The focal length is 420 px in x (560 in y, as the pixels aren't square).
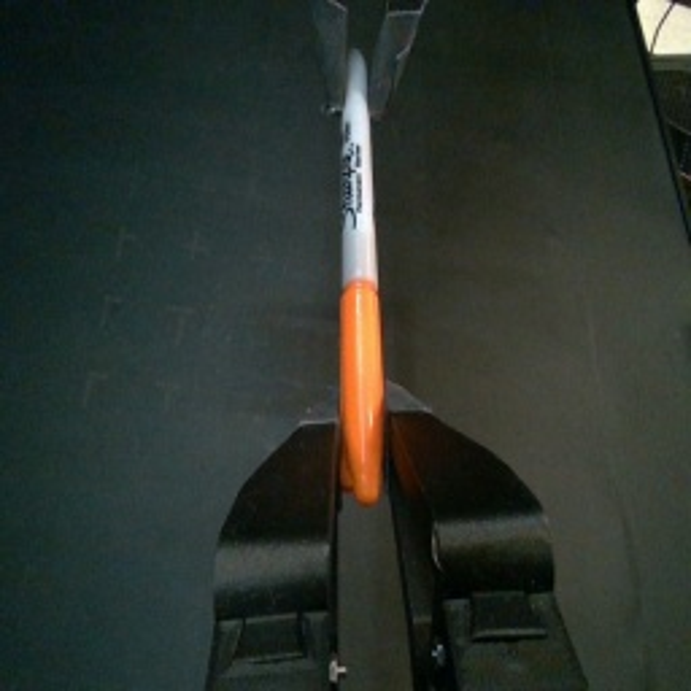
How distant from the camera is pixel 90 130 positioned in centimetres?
31.8

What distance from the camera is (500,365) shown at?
1.013ft

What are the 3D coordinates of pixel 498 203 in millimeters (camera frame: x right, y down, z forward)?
(127, -91, 349)

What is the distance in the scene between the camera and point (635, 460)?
0.303 metres

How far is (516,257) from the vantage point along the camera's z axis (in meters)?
0.336

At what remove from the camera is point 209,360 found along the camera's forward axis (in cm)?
28.2

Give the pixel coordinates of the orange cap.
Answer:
[360, 379]

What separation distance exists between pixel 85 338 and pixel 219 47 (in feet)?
0.703

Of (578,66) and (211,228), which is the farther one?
(578,66)

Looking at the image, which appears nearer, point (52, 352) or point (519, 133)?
point (52, 352)

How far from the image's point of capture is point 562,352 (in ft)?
1.045

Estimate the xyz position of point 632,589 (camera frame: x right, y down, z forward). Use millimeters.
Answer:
(191, 119, 277)

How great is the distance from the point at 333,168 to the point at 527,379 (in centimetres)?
19.2

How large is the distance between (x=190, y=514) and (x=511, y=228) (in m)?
0.288

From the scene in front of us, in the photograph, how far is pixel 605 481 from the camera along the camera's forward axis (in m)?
0.295

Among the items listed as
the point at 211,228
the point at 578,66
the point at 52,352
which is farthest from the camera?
the point at 578,66

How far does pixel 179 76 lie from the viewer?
0.342 m

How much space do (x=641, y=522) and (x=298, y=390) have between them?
9.73 inches
